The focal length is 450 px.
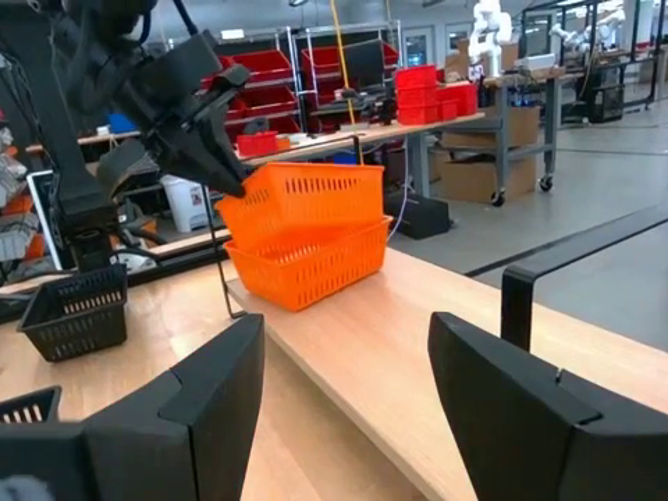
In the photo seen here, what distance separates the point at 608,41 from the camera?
513.9cm

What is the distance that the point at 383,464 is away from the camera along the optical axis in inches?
12.18

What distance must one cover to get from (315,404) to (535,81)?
11.652ft

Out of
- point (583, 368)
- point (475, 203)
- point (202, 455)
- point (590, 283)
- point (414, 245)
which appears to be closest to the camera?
point (202, 455)

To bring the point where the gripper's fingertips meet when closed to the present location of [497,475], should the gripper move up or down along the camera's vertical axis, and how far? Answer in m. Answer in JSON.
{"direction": "down", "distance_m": 0.019}

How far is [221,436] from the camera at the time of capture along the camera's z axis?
2.71 inches

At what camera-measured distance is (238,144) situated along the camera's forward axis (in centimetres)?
250.0

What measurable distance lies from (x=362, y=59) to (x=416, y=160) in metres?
1.051

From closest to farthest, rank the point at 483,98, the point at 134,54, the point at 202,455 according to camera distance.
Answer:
the point at 202,455, the point at 134,54, the point at 483,98

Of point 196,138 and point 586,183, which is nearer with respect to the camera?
point 196,138

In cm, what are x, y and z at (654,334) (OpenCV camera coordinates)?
(122.4, 32.3, 180.8)

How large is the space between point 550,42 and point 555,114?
1.947m

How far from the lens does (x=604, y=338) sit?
339mm

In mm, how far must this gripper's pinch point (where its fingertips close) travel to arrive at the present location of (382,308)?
328

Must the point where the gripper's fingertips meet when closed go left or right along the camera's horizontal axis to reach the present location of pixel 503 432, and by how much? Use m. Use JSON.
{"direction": "right", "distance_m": 0.025}

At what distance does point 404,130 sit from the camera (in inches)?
108.55

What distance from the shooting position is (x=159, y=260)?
2.273 ft

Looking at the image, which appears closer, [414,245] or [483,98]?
[414,245]

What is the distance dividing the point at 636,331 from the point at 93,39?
81.46 inches

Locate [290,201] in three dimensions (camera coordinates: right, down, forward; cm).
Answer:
(-4.6, -5.0, 46.2)

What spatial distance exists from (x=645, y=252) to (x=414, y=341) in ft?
8.668

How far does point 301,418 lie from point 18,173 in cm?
285.7

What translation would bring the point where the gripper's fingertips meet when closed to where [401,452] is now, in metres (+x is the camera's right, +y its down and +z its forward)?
(0.036, 0.098, 0.153)

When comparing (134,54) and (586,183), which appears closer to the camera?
(134,54)

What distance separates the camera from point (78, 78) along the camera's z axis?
37.5 centimetres

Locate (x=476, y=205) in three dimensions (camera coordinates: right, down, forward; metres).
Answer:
(1.111, -0.354, 3.639)

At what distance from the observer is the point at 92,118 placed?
0.399 meters
